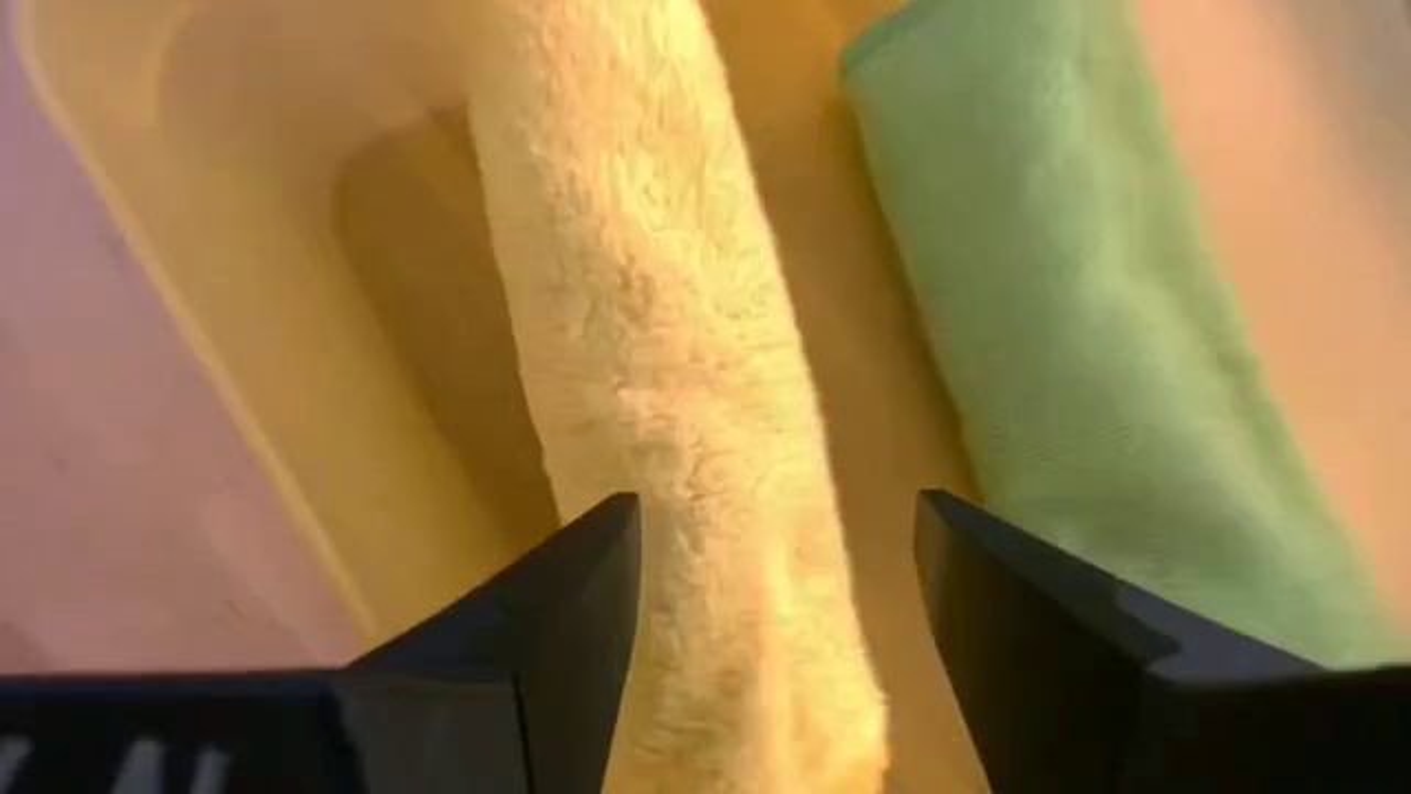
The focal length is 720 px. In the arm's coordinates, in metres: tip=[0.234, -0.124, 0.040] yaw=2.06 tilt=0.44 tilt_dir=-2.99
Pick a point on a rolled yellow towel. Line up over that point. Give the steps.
Rolled yellow towel: at (664, 376)
Where the gripper would land: (763, 515)
Gap right in the image ≈ -0.017 m
Gap up in the image ≈ 0.023 m
Image right, in the arm's axes = (cos(yaw), sin(yaw)) = (cos(2.06), sin(2.06)) = (-0.470, 0.883)
Image up, in the arm's axes = (-sin(yaw), cos(yaw)) = (-0.883, -0.470)
Move = gap right × image right + gap up × image up = -0.017 × (-0.470, 0.883) + 0.023 × (-0.883, -0.470) = (-0.012, -0.026) m
Target = tip + move = (0.234, -0.124) + (-0.012, -0.026) = (0.222, -0.150) m
Length of the move = √((-0.012)² + (-0.026)²) = 0.029 m
Already lined up (within 0.02 m)? 0.029 ≥ 0.02, so no
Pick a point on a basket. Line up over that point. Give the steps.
Basket: at (210, 290)
Where the gripper would land: (763, 515)
Gap right in the image ≈ -0.100 m
Gap up in the image ≈ 0.040 m
Image right, in the arm's axes = (cos(yaw), sin(yaw)) = (cos(2.06), sin(2.06)) = (-0.470, 0.883)
Image up, in the arm's axes = (-sin(yaw), cos(yaw)) = (-0.883, -0.470)
Move = gap right × image right + gap up × image up = -0.100 × (-0.470, 0.883) + 0.040 × (-0.883, -0.470) = (0.012, -0.107) m
Target = tip + move = (0.234, -0.124) + (0.012, -0.107) = (0.246, -0.231) m
Length of the move = √(0.012² + (-0.107)²) = 0.108 m
Already lined up (within 0.02 m)? 0.108 ≥ 0.02, so no
